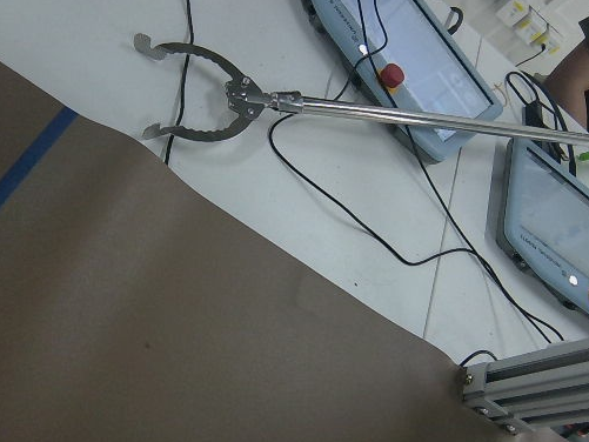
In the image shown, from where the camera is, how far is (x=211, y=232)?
38.5 cm

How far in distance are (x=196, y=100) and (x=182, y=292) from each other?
0.273 m

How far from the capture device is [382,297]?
0.595 meters

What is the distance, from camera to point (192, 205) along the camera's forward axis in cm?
38.6

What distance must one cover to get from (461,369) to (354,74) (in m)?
0.409

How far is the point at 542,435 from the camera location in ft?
1.581

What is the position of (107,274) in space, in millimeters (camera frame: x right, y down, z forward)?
(-115, 33, 332)

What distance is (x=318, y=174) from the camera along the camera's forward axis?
618mm

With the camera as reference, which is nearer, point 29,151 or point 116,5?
point 29,151

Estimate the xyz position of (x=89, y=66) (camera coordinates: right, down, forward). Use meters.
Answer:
(-0.192, -0.145, 0.515)

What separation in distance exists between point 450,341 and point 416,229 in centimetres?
13.8

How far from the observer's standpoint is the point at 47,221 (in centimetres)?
32.5

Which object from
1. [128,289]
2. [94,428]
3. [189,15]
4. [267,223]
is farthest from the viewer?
[189,15]

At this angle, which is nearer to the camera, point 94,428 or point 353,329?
point 94,428

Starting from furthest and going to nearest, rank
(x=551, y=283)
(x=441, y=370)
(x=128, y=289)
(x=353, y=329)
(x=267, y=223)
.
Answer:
(x=551, y=283) > (x=267, y=223) > (x=441, y=370) > (x=353, y=329) > (x=128, y=289)

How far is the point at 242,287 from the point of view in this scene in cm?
38.0

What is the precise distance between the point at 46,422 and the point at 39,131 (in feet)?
0.589

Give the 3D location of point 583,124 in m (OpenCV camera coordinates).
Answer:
(0.620, -0.208, 1.200)

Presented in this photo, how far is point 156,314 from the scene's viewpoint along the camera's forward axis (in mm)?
339

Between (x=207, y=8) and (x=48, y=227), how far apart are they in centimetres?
39.6

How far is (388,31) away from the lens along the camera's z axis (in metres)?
0.757

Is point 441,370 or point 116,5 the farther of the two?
point 116,5

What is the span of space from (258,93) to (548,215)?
47.1 cm
